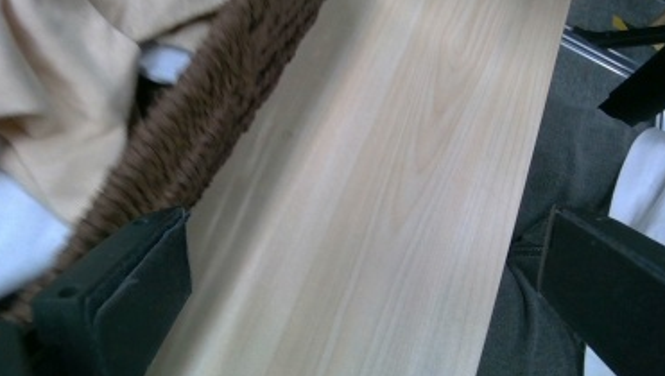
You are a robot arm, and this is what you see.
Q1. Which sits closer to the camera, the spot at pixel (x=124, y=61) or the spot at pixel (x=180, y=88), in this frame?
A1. the spot at pixel (x=180, y=88)

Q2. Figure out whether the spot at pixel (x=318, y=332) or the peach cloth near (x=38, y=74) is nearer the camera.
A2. the peach cloth near (x=38, y=74)

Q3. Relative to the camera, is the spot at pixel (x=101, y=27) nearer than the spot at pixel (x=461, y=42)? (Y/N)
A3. Y

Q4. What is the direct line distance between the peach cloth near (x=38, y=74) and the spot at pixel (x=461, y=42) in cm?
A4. 24.8 cm

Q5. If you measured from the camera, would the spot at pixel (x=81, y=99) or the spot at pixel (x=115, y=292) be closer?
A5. the spot at pixel (x=115, y=292)

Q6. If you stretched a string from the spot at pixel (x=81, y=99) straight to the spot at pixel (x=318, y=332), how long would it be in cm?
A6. 15.4 cm

